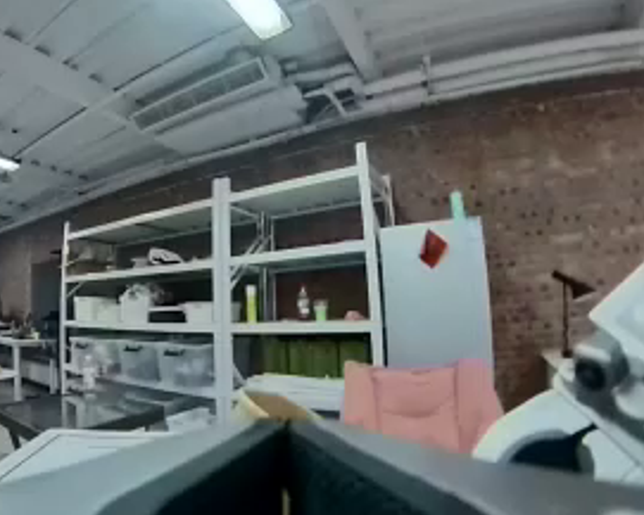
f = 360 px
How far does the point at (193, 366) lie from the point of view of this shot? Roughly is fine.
Roughly 225 centimetres
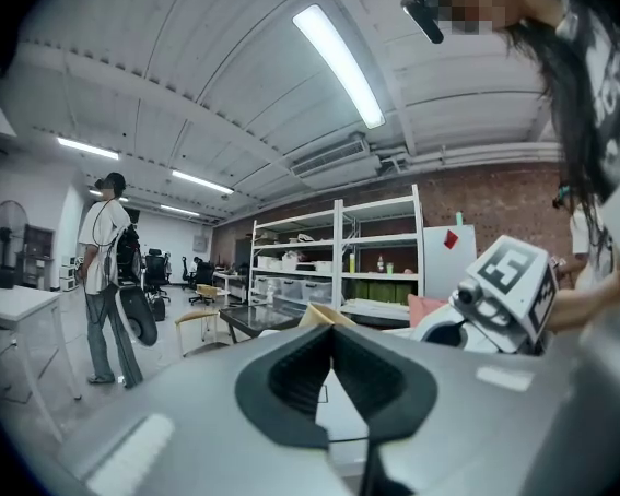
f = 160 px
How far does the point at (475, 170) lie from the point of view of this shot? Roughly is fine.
Roughly 154 centimetres
